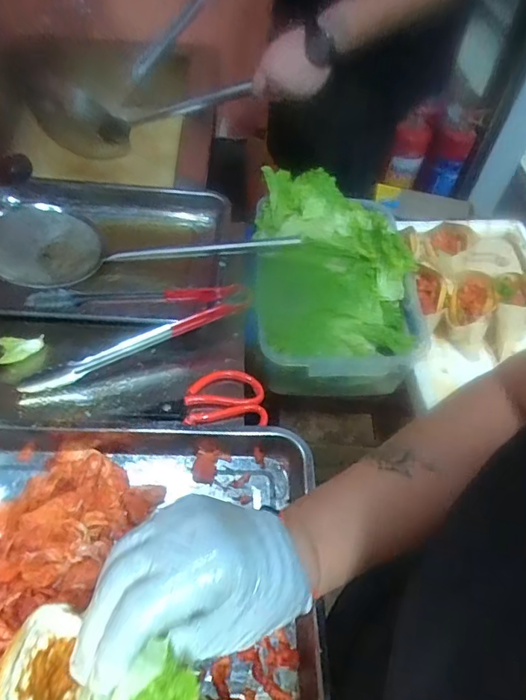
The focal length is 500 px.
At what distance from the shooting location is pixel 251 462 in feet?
1.893

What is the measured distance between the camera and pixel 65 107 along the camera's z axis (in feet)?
2.908

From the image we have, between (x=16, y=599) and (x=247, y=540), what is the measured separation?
11.09 inches

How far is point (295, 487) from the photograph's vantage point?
1.858 ft

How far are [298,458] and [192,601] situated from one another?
32.4 centimetres

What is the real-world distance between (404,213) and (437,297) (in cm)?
119.4

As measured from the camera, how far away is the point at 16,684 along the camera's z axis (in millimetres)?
272

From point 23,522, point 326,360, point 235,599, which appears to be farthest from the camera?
point 326,360

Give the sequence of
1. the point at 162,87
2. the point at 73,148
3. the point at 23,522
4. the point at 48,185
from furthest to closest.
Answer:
the point at 162,87 > the point at 73,148 > the point at 48,185 > the point at 23,522

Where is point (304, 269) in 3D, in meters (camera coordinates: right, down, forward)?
(0.065, -0.128, 0.797)

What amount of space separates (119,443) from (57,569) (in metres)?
0.148

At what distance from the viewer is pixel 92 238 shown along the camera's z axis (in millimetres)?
770

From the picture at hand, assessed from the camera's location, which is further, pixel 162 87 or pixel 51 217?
pixel 162 87

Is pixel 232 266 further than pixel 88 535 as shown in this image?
Yes

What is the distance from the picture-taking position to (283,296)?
77.0 centimetres

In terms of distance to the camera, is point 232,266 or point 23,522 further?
point 232,266

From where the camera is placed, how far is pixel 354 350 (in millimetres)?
744

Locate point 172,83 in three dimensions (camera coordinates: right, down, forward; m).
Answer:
(-0.230, -0.680, 1.272)

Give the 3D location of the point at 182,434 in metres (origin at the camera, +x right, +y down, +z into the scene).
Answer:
(-0.091, 0.096, 0.568)

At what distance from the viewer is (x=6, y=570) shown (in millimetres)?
462

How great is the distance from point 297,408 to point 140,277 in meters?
0.393

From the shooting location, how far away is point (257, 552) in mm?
279

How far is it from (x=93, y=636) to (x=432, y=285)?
71.6 cm
